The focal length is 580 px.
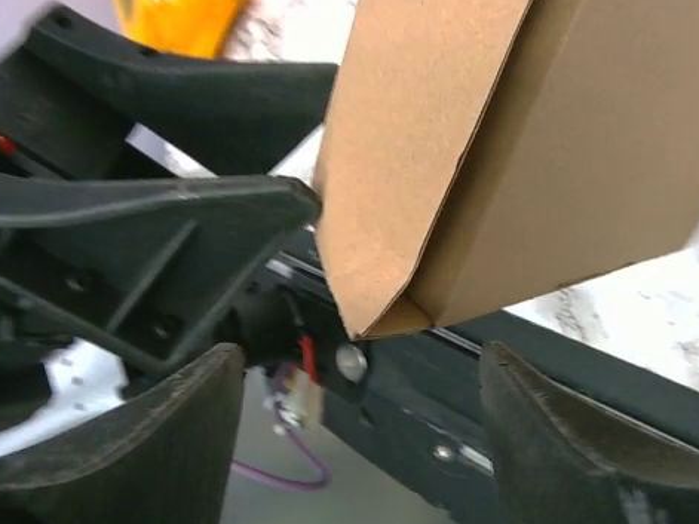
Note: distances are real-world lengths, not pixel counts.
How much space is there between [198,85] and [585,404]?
17.7 cm

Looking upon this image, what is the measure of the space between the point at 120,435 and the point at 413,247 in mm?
73

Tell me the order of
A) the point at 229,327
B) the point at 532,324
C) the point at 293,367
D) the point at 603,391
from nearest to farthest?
the point at 603,391 < the point at 532,324 < the point at 229,327 < the point at 293,367

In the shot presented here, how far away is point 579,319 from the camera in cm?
31.1

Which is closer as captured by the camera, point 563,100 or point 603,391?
point 563,100

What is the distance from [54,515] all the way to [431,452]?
0.369 meters

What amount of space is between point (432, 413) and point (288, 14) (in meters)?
0.327

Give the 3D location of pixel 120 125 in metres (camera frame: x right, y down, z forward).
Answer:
(-0.088, -0.053, 0.232)

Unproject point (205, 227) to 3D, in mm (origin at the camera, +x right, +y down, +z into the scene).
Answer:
(-41, -10, 171)

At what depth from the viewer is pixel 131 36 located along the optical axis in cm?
52.4

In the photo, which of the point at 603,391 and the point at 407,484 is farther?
the point at 407,484

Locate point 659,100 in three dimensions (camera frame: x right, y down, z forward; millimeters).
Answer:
(85, -44, 156)

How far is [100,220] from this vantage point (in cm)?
17.3

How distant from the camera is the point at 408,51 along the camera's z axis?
0.129 metres

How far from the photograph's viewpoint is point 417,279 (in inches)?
6.00

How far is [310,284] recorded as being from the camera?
497mm

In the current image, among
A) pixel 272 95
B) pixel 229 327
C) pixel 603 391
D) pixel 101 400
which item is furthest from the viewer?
pixel 229 327

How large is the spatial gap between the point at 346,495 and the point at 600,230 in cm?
38.3

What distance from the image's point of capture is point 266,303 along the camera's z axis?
0.480 m

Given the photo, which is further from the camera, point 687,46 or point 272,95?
point 272,95

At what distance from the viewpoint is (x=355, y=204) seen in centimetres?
15.1

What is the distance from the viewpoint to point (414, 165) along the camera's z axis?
0.132 meters

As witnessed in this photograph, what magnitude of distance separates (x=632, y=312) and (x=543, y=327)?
0.181 ft
